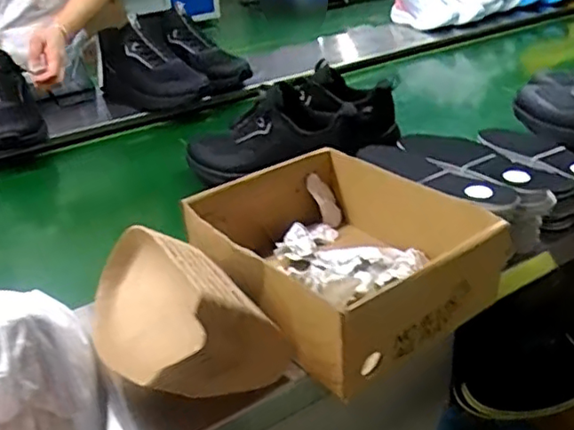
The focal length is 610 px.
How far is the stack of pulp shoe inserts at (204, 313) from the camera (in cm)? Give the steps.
Opposite edges: (98, 287), (290, 363)
Real size ≈ 18.7 cm
Apparent size = sqrt((290 - 98)^2 + (363 - 287)^2) = 206 px
Depth = focal length * real size / apparent size = 610 * 18.7 / 206 = 55.4 cm
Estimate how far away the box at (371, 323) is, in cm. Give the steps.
Opposite edges: (181, 201), (510, 254)
Real size ≈ 35.1 cm
Apparent size = sqrt((510 - 181)^2 + (254 - 201)^2) = 333 px
Depth = focal length * real size / apparent size = 610 * 35.1 / 333 = 64.3 cm
